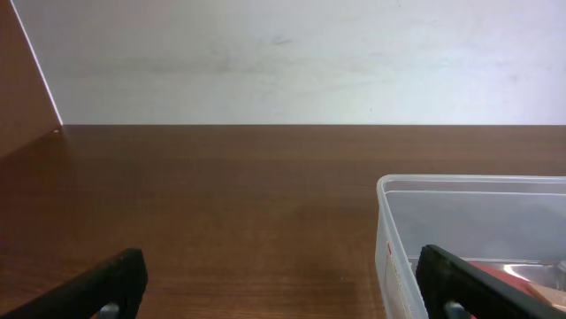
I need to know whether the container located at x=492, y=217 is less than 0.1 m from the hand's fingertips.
No.
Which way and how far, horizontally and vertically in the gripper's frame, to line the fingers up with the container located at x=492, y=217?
Right 0.199 m; down 0.097 m.
